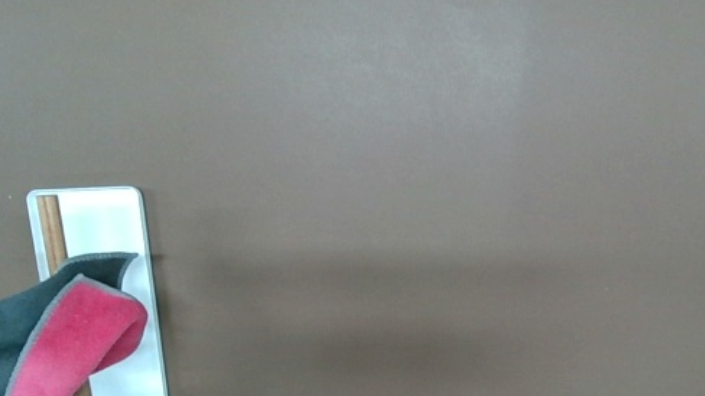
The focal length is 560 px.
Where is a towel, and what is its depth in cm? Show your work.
Pixel: (26, 350)
Edges: (1, 299), (79, 387)
Size in the image = sqrt((79 - 1)^2 + (387 - 299)^2) = 118 px
Actual size: about 8.6 cm
Depth = focal length * actual size / size in the image = 560 * 8.6 / 118 = 40.8 cm
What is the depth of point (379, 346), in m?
0.567
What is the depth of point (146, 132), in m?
0.522
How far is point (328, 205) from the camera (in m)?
0.539
